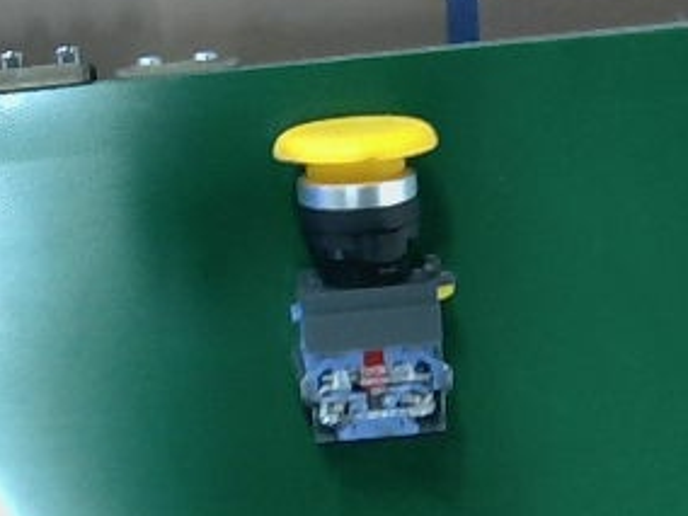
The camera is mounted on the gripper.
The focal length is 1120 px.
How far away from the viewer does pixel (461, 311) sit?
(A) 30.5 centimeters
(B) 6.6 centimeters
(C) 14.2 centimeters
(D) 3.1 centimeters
A
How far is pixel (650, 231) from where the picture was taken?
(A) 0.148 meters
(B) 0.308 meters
B
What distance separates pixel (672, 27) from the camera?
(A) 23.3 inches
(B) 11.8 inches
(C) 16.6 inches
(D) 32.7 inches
B
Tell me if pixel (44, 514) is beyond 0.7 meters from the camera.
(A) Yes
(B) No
B
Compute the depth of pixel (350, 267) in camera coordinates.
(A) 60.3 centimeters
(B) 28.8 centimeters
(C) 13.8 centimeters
B
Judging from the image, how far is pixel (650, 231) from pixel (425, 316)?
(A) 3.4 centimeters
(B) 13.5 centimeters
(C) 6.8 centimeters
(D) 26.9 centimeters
C
